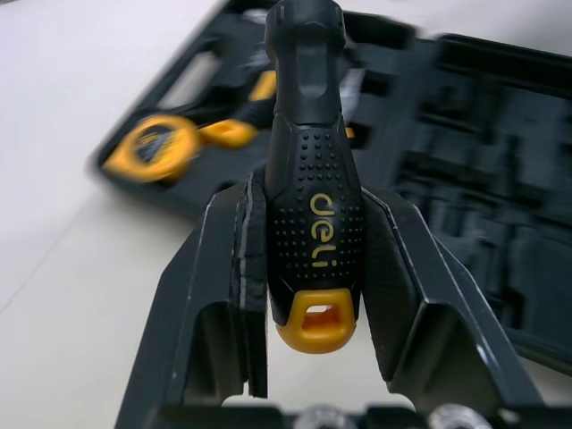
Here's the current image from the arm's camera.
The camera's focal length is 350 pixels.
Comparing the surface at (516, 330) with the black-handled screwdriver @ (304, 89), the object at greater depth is the surface at (516, 330).
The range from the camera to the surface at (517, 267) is 22cm.
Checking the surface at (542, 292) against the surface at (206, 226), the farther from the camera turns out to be the surface at (542, 292).
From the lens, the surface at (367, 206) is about 8cm away.
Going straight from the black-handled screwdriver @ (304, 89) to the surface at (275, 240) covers 4cm.
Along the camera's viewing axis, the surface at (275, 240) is 8cm out.
